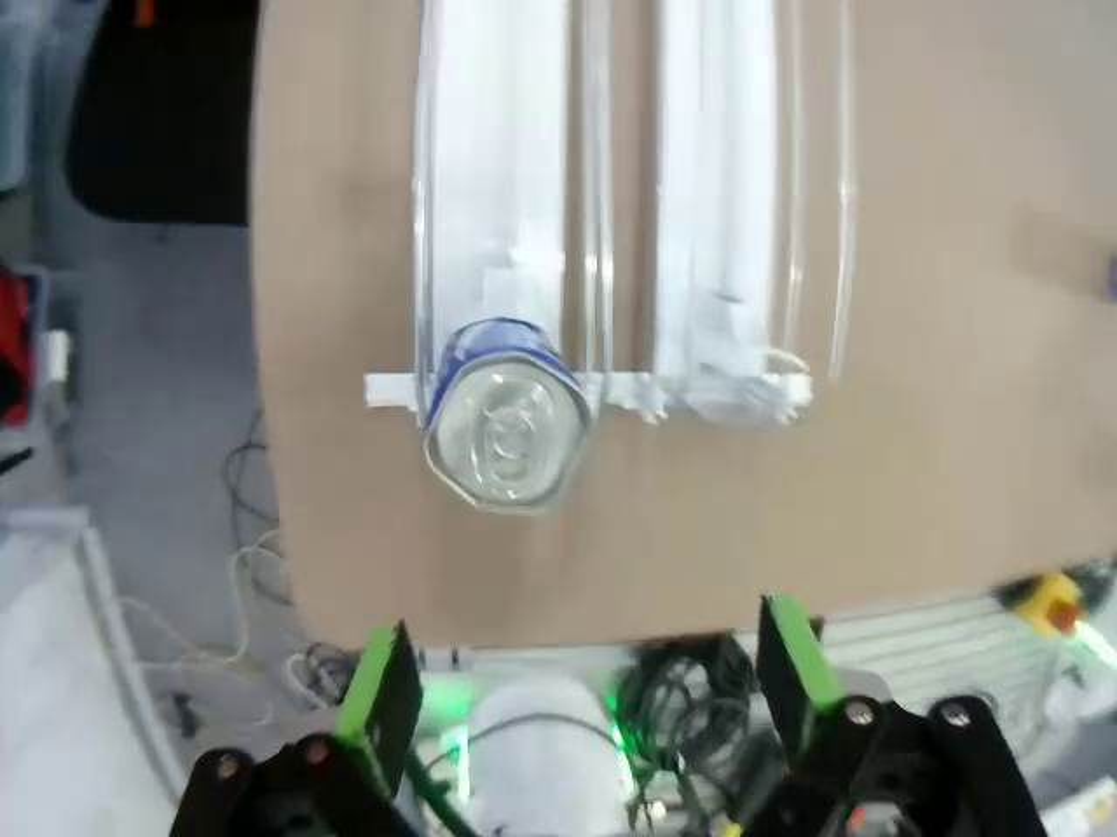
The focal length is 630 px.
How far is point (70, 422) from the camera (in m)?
1.13
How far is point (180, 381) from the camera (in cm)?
115.4
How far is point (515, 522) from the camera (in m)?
0.36
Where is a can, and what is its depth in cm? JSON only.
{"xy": [510, 417], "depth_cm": 19.5}
